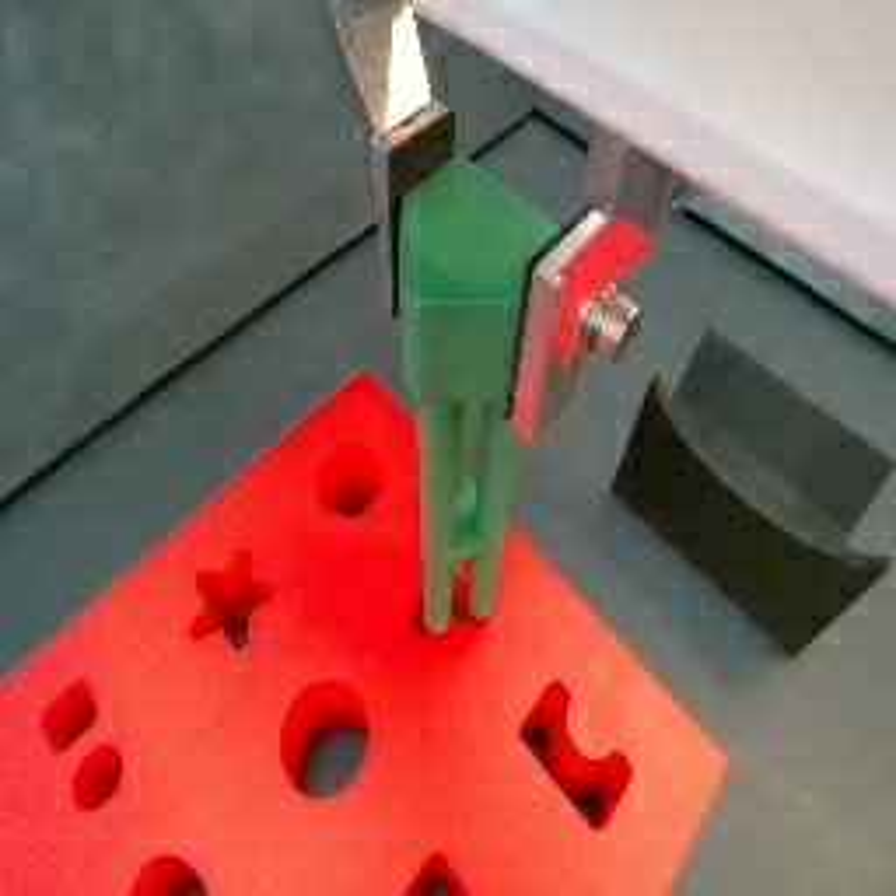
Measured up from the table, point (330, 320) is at 0.0cm.
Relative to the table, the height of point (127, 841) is 4.9cm.
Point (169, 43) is 11.3cm above the table.
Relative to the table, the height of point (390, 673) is 4.9cm.
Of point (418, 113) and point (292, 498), point (292, 498) is lower.
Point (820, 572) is 5.2cm above the table.
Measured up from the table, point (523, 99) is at 1.9cm.
